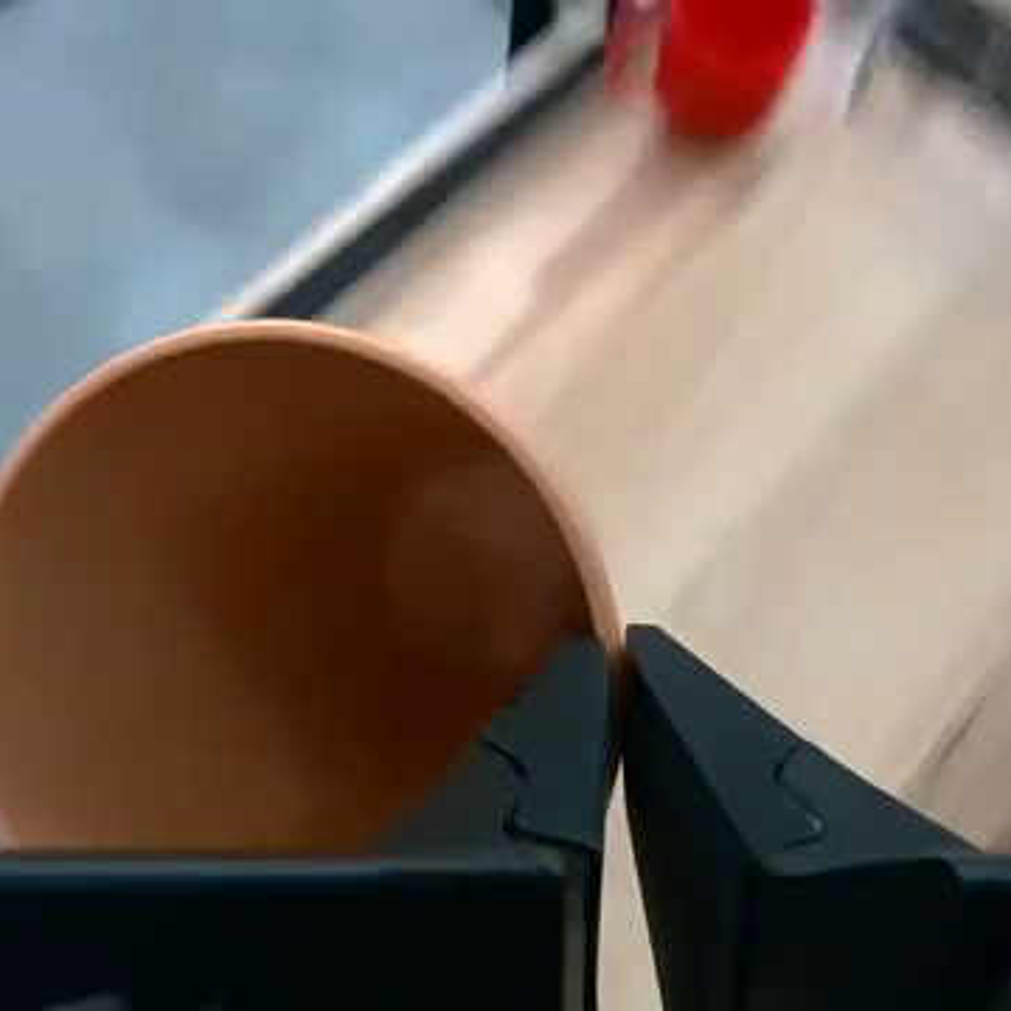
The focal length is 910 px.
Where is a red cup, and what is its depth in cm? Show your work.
Pixel: (725, 110)
Edge pixels: (658, 70), (790, 70)
Apparent size = 790 - 658 = 132 px
Physical size ≈ 7.7 cm
Depth = focal length × physical size / apparent size = 910 × 7.7 / 132 = 53.1 cm
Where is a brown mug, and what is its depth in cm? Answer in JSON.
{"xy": [285, 571], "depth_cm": 15.3}
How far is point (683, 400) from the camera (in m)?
0.52
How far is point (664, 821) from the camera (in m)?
0.08
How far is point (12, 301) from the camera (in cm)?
144.6
